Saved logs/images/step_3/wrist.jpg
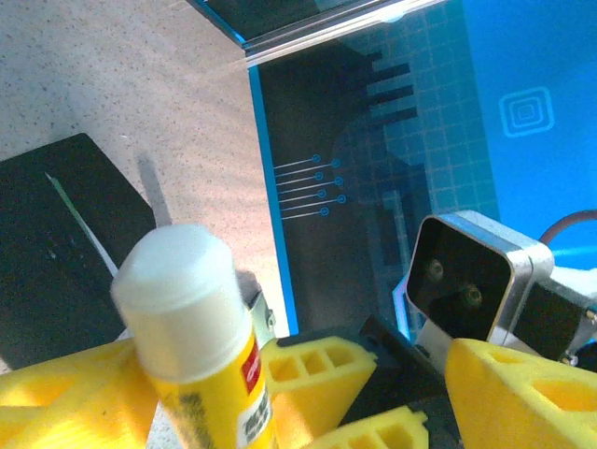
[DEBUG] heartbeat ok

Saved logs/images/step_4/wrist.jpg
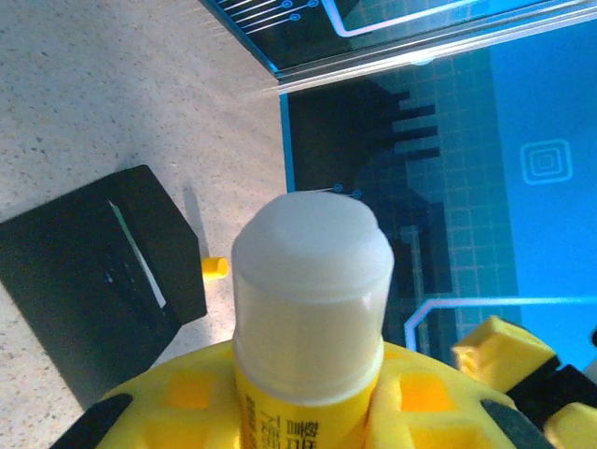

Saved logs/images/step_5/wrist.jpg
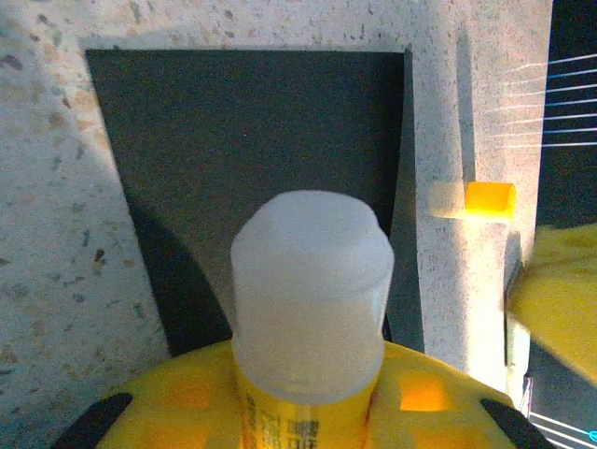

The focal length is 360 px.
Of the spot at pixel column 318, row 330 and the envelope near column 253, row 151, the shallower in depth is the spot at pixel column 318, row 330.
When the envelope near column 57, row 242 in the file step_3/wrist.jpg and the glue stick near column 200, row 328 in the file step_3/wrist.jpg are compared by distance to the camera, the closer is the glue stick.
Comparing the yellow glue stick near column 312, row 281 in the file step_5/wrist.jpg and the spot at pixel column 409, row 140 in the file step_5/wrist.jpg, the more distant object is the spot at pixel column 409, row 140 in the file step_5/wrist.jpg.
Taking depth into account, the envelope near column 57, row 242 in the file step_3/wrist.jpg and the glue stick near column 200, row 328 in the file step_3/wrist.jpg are 29.7cm apart.
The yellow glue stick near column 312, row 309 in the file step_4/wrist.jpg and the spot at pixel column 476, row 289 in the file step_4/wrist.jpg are 72.0cm apart.
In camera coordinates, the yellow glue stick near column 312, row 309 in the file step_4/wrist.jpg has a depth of 4.8cm.
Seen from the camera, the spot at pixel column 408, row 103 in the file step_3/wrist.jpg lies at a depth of 68.9cm.
